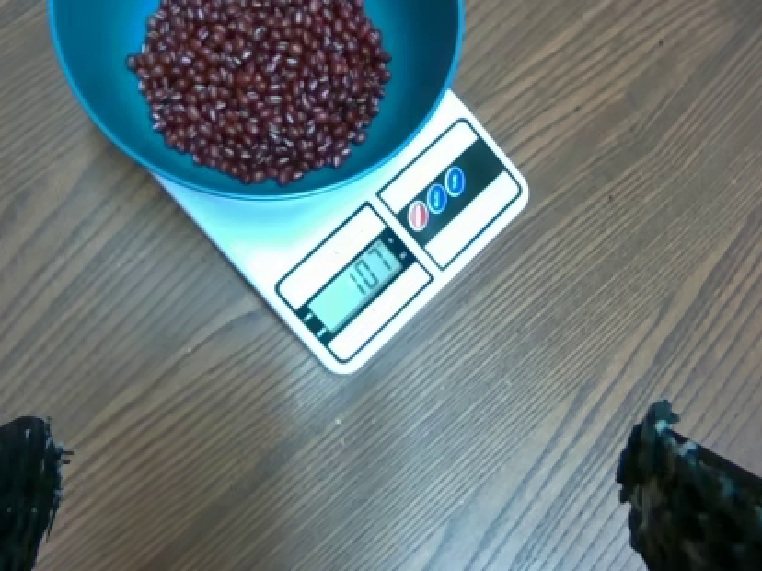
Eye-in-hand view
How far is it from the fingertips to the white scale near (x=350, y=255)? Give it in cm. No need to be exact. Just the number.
22
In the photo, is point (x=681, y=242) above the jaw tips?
yes
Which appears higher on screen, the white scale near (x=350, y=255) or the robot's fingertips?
the white scale near (x=350, y=255)
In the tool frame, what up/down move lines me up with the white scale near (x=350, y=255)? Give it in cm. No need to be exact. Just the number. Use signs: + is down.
7
